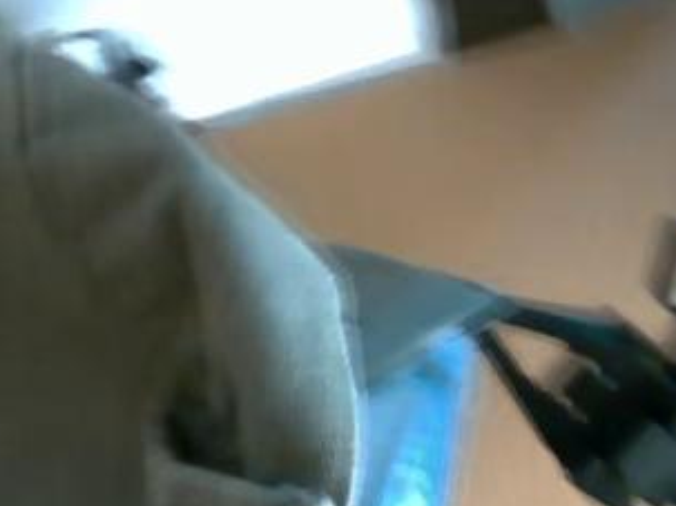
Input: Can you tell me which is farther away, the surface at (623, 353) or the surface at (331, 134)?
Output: The surface at (331, 134).
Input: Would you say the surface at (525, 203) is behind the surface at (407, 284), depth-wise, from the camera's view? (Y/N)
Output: Y.
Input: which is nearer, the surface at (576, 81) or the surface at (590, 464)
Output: The surface at (590, 464).
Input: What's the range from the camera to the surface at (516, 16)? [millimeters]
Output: 943 mm.
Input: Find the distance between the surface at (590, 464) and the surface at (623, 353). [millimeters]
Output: 54 mm.
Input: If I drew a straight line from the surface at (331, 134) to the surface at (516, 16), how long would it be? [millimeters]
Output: 284 mm.
